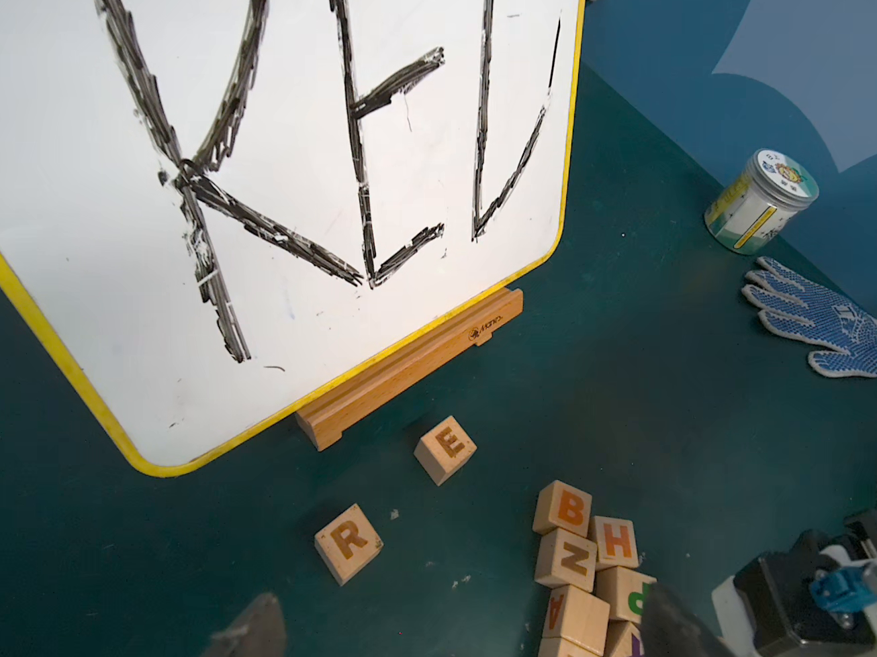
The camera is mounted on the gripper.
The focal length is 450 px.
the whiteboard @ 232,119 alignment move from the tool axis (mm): left: 95 / up: 77
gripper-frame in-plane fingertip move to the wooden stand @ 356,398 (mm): left: 62 / down: 71
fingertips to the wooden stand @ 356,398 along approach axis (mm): 166
